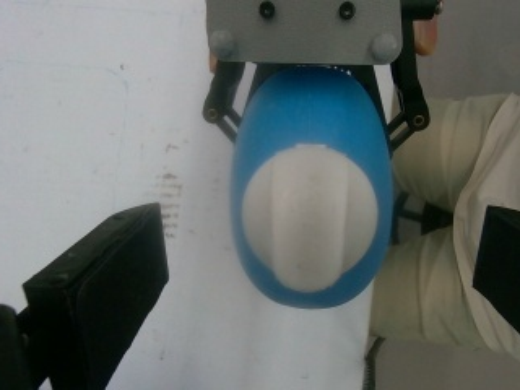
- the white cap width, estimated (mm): 35
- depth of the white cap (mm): 87
